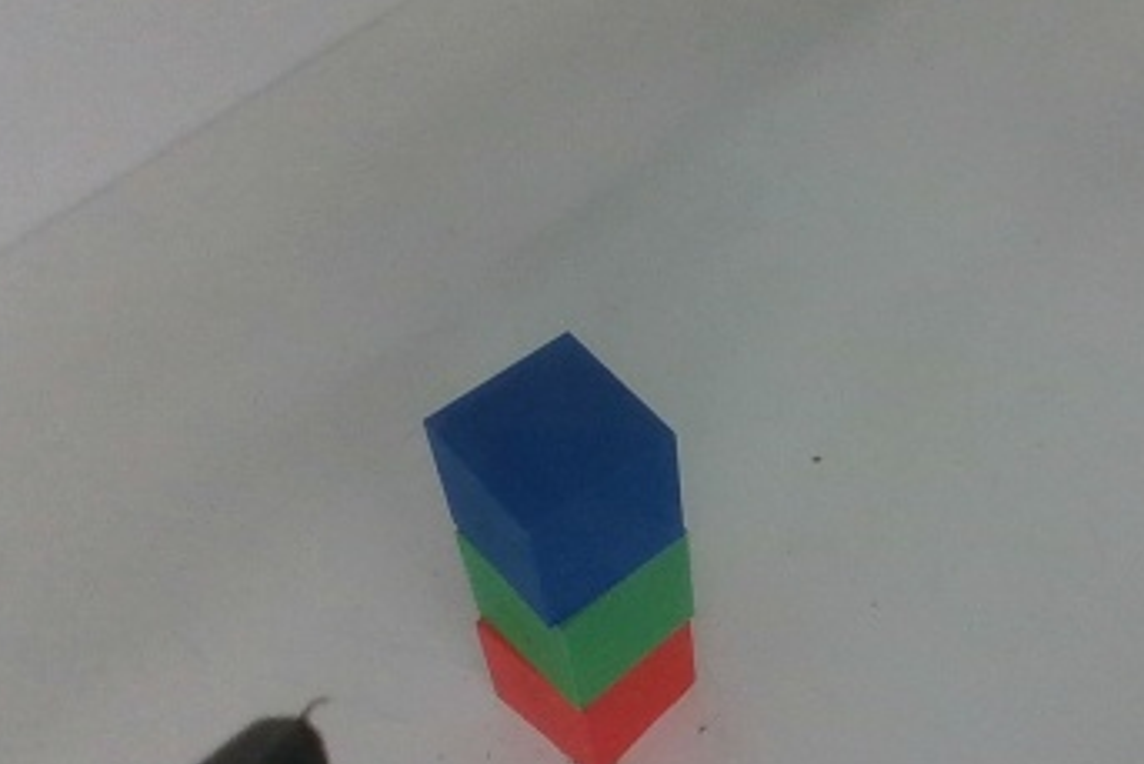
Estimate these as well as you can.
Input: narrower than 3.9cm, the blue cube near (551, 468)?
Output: no
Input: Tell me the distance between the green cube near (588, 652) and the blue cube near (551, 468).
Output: 6.8cm
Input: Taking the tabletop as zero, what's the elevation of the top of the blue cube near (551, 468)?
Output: 14.3cm
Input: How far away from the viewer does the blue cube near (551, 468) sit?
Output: 41.6cm
